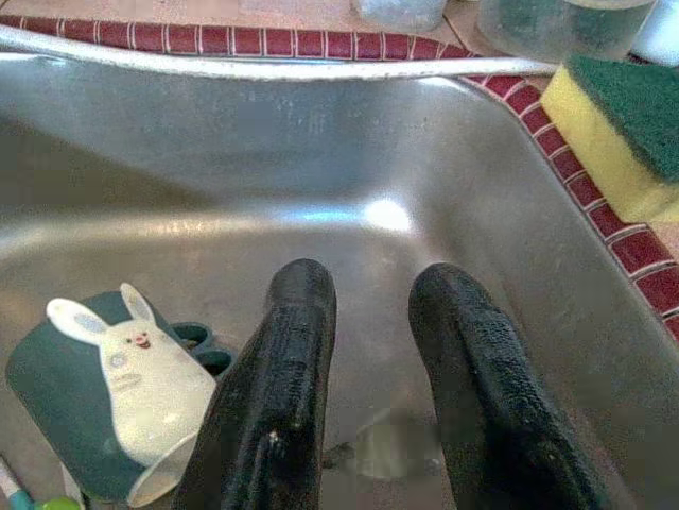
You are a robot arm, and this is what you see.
(1) What is the distance between the camera and the dark green mug at (102, 387), in cm? Round it.
Solution: 21 centimeters.
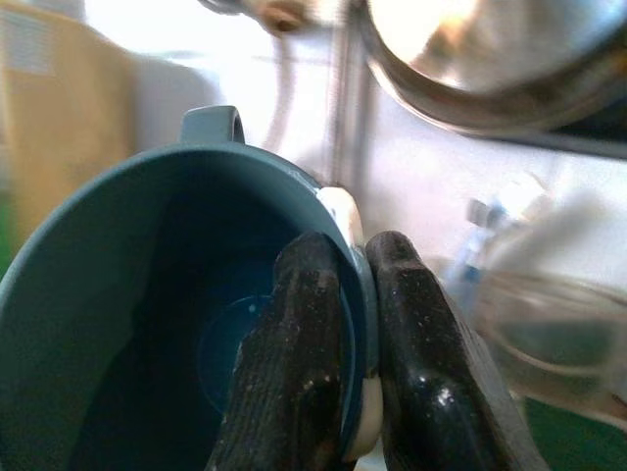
(2) What is the distance between the camera and the spot at pixel (534, 62), in cm? Round it.
Solution: 30 centimeters.
